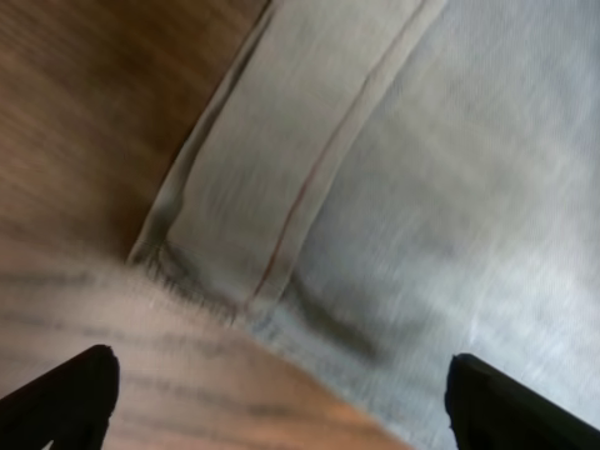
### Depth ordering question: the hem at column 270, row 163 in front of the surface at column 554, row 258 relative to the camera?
yes

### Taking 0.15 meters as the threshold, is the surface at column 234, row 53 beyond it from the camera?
no

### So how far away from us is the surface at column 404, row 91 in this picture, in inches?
About 4.4 inches.

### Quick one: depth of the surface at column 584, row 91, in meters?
Roughly 0.122 meters.

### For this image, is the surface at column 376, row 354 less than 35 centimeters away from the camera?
yes

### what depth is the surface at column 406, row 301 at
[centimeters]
It's 13.6 centimeters away.

